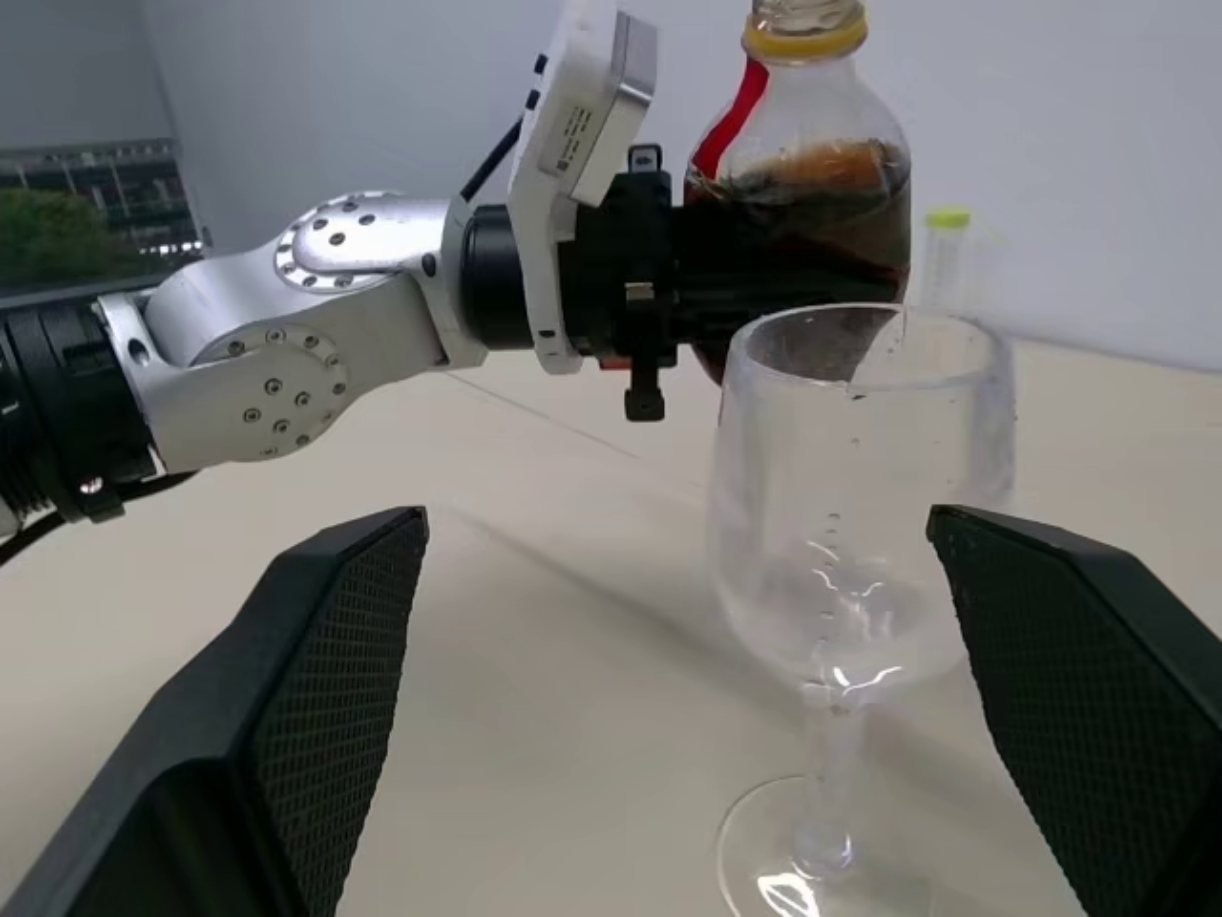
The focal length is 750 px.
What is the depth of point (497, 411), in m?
0.583
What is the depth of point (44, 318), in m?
0.225
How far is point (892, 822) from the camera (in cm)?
24.5
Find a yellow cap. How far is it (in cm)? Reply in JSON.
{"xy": [944, 218], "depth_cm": 62.9}
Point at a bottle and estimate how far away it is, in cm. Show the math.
Position in the image: (799, 170)
Edge pixels: (695, 152), (907, 152)
Apparent size = 907 - 695 = 212 px
Physical size ~ 6.0 cm
Depth = focal length * physical size / apparent size = 750 * 6.0 / 212 = 21.2 cm
